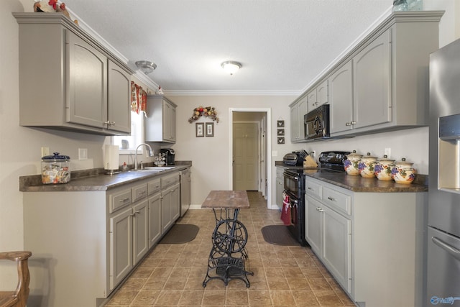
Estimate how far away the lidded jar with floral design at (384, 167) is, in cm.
184.7
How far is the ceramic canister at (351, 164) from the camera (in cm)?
229.5
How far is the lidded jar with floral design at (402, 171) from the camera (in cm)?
167.2
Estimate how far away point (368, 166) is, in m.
2.060
